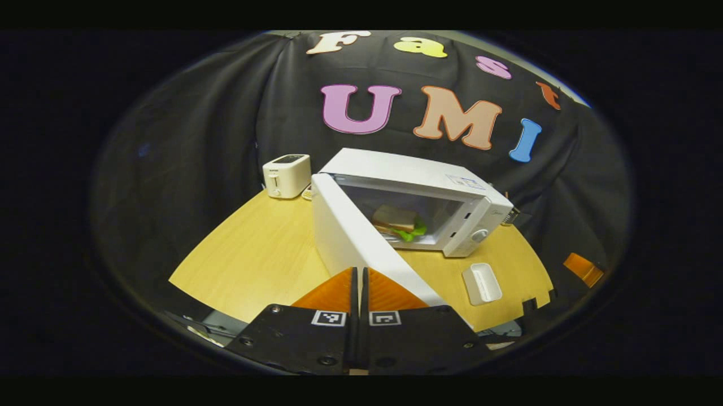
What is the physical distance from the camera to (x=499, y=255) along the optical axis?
0.46 meters

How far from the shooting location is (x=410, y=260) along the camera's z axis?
43.3cm

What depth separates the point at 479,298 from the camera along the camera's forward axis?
0.29m

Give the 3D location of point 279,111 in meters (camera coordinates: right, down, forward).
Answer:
(-0.374, -0.491, 0.657)

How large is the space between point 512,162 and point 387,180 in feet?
2.28

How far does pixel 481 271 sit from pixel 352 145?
27.97 inches

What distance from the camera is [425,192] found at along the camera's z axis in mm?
329

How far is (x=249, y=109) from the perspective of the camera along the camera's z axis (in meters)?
0.59

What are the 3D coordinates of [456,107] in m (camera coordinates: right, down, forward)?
(0.378, -0.446, 0.543)

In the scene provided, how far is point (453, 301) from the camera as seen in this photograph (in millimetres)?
316

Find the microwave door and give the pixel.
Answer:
(361, 248)

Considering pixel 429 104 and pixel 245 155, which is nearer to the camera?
pixel 429 104

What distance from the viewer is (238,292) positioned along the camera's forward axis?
10.49 inches

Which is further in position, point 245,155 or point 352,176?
point 245,155

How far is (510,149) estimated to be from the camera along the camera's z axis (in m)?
0.55

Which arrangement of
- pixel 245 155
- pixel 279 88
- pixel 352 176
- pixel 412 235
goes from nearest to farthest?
pixel 352 176
pixel 412 235
pixel 279 88
pixel 245 155

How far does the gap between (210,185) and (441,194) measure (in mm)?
813

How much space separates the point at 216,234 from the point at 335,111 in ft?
2.23
